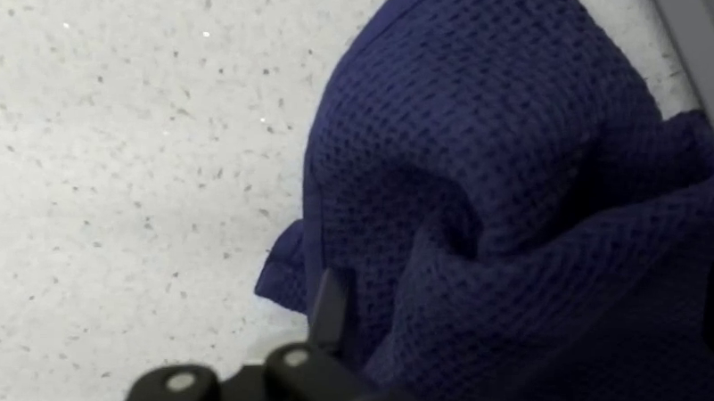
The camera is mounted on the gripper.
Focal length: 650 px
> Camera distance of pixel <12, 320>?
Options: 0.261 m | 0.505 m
0.261 m
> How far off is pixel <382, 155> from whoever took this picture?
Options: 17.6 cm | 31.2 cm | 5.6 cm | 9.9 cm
17.6 cm
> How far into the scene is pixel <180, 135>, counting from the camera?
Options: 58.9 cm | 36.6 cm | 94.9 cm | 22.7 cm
22.7 cm
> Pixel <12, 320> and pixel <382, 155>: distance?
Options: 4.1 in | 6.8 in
6.8 in
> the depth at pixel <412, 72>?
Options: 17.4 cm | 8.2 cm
17.4 cm
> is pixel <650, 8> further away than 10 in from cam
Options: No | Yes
No
